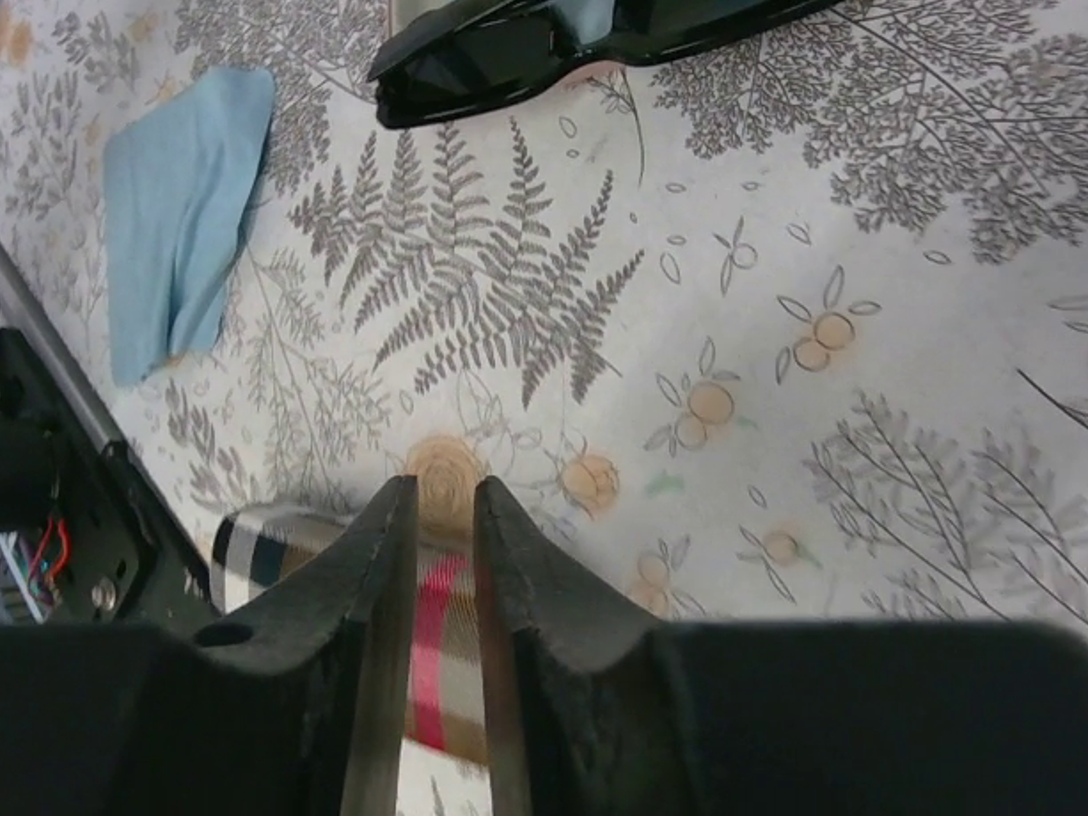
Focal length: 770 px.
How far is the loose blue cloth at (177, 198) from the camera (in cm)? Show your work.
True size ≈ 14.2 cm
Edges: (148, 376), (197, 80)
Size in the image = √((197 - 148)² + (376 - 80)²) = 300 px
Distance = focal length × true size / size in the image = 770 × 14.2 / 300 = 36.4 cm
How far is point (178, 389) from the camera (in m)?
0.364
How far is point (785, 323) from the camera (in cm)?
20.5
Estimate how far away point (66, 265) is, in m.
0.431
